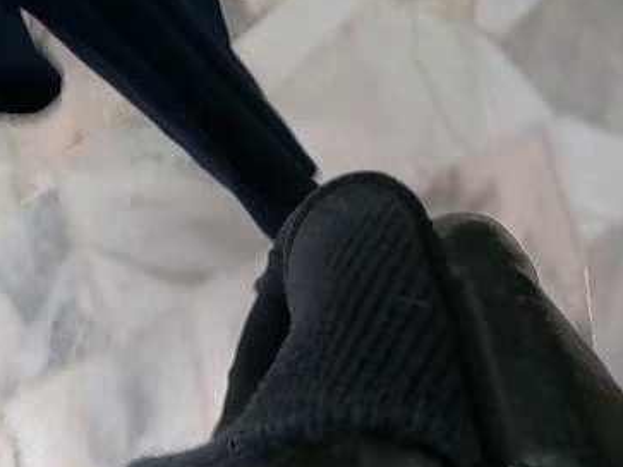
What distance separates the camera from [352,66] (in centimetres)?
96.0

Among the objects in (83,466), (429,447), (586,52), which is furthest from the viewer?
(586,52)

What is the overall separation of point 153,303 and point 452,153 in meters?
0.41

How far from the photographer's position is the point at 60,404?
30.38 inches

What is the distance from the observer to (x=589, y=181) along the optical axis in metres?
0.82

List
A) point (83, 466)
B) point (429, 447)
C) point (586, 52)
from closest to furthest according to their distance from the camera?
point (429, 447), point (83, 466), point (586, 52)

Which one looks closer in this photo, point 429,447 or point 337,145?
point 429,447

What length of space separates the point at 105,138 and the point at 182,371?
36.9 centimetres

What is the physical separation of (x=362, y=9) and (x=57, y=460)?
0.71 m

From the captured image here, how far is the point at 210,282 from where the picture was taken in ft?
2.70

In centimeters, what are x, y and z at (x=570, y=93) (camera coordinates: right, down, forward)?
(32.7, -17.5, 88.3)

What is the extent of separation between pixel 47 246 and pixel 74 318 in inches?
4.56

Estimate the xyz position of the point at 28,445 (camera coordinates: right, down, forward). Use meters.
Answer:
(-0.311, 0.233, 0.752)

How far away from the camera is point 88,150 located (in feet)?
3.13

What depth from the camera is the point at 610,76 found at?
0.89m

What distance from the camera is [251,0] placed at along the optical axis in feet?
3.46

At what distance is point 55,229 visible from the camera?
898 mm

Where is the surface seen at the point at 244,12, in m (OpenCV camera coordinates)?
(-0.097, -0.320, 1.042)

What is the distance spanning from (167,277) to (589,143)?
0.54m

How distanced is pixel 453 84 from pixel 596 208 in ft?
0.81

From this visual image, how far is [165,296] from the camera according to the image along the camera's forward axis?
0.82 m

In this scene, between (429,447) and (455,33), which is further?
(455,33)
